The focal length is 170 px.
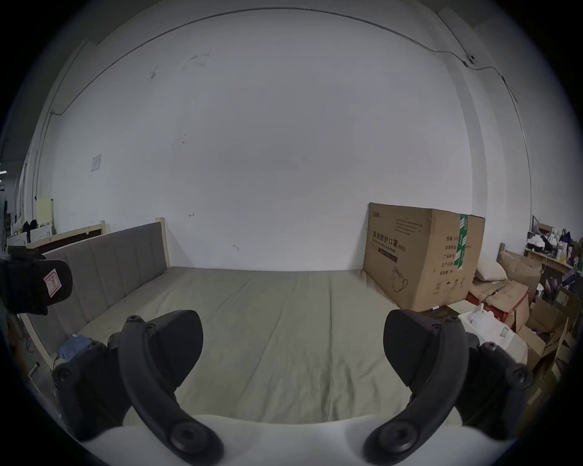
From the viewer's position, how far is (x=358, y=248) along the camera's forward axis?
1.192 meters

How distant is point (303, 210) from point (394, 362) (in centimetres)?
108.4

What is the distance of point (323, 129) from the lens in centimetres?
101.9

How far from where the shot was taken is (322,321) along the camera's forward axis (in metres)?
0.645

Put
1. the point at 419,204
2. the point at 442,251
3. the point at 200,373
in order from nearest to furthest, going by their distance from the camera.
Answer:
the point at 200,373 < the point at 442,251 < the point at 419,204

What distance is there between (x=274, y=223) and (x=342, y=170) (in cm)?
57.6

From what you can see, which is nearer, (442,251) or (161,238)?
(442,251)

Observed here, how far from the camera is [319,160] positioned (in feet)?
3.493

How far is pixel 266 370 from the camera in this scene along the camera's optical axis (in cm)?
40.1

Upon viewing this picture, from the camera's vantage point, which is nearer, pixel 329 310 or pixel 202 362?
pixel 202 362

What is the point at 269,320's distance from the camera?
646 mm

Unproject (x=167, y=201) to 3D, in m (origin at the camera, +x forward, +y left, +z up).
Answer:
(1.052, 0.919, 0.238)

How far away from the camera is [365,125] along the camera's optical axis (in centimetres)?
100.8

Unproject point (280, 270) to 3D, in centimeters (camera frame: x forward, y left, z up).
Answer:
(118.6, 7.5, -25.9)

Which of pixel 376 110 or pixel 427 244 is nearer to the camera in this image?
pixel 427 244

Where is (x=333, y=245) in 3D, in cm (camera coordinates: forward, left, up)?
(117.9, -29.6, -8.5)

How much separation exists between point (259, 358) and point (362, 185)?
1145 mm

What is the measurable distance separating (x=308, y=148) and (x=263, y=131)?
12.80 inches

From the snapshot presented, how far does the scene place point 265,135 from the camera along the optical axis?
1.017 m

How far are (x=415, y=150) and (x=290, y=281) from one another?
137.6cm

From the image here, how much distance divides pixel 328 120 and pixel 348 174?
40.5cm

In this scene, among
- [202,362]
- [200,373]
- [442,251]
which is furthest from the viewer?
[442,251]

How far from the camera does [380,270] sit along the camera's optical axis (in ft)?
3.107
